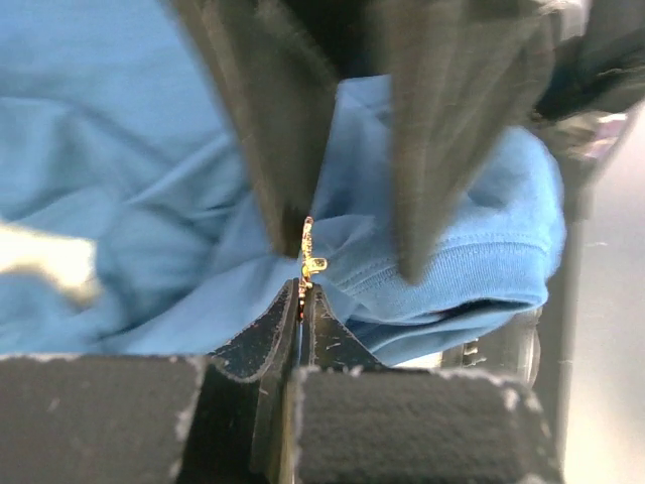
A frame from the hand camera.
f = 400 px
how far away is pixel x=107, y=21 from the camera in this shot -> Approx. 0.291 meters
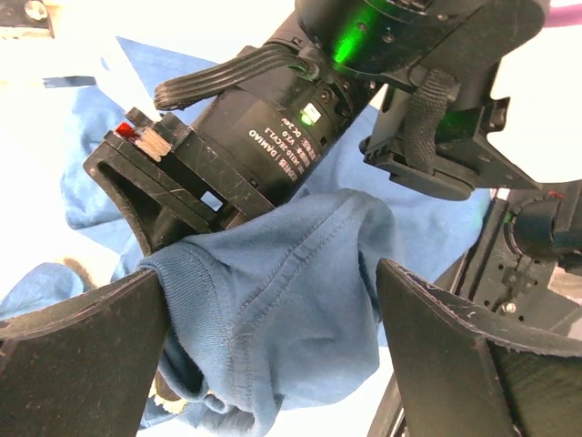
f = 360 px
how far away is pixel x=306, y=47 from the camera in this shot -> Approx. 0.137 meters
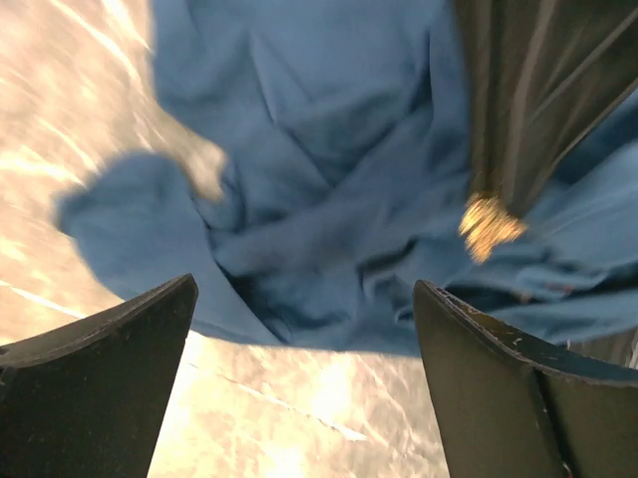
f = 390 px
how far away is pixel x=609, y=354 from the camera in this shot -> Approx. 0.342 meters
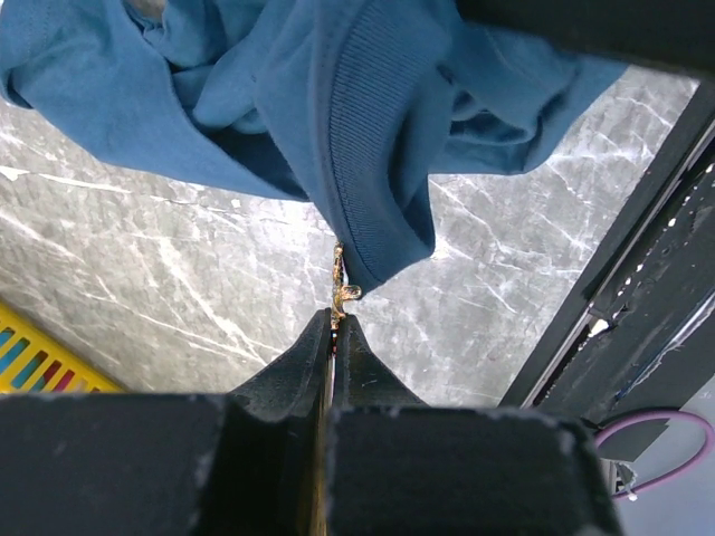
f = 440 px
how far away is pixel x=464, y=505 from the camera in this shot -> Approx. 0.029 meters
